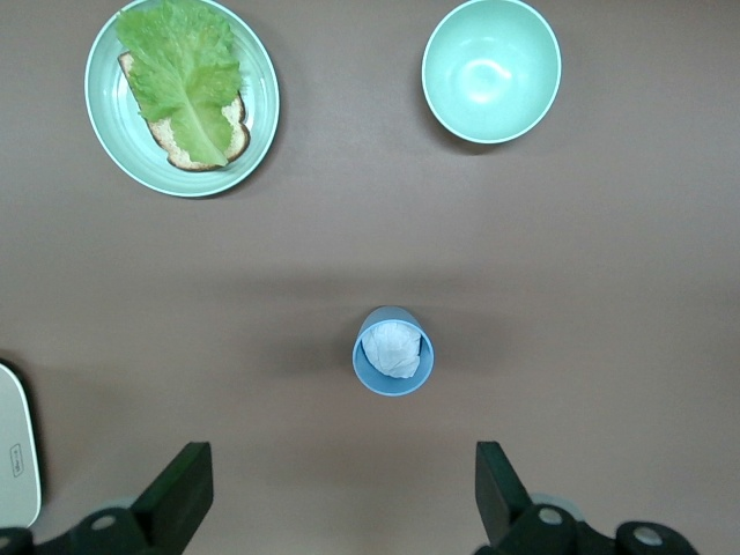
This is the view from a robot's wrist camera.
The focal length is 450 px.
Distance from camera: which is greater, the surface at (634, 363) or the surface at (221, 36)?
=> The surface at (634, 363)
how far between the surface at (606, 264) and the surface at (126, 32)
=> 0.570 meters
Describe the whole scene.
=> A plate with a slice of bread topped by a lettuce leaf sits at the upper left of a plain grey-brown surface, and an empty mint-green bowl sits at the upper right. Near the middle is a blue cup with something white and crumpled inside. Two black gripper fingers reach in from the bottom, and part of a white object with rounded corners shows at the left edge.
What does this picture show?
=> It shows a view from above of a plate with bread and lettuce, a bowl and a blue cup on a plain surface, with black gripper fingers at the bottom.
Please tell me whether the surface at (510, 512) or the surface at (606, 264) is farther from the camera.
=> The surface at (606, 264)
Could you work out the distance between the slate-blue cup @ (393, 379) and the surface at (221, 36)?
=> 0.391 meters
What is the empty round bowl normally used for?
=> It is normally used for holding or serving food.
